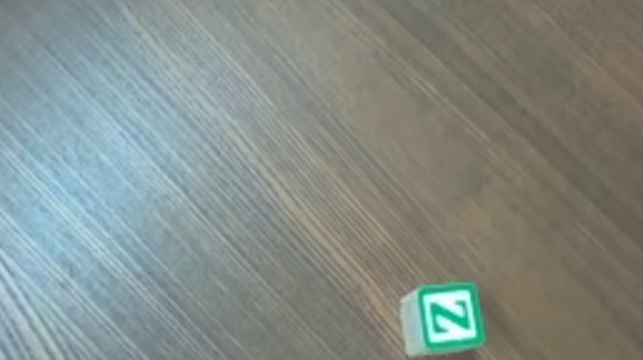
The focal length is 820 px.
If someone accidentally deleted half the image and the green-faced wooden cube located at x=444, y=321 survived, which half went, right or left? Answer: left
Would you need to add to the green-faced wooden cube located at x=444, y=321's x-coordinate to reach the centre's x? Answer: no
